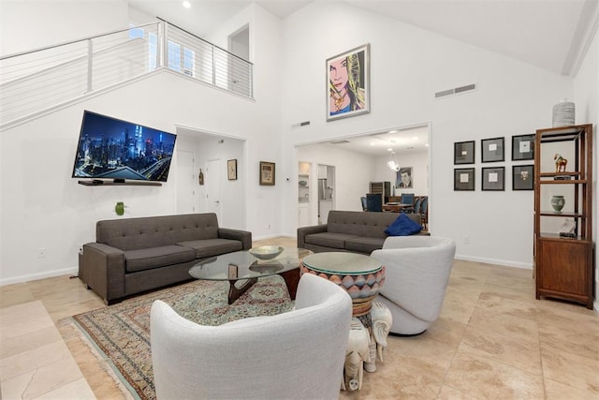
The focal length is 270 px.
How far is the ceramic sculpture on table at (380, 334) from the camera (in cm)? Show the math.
Opposite edges: (377, 300), (382, 362)
Real size ~ 38.8 cm
Size in the image = sqrt((382 - 377)**2 + (362 - 300)**2) = 62 px
Depth = focal length * real size / size in the image = 270 * 38.8 / 62 = 169.0 cm
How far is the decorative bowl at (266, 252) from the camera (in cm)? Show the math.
Opposite edges: (249, 251), (283, 251)
Real size ~ 37.8 cm
Size in the image = 283 - 249 = 34 px
Depth = focal length * real size / size in the image = 270 * 37.8 / 34 = 300.2 cm
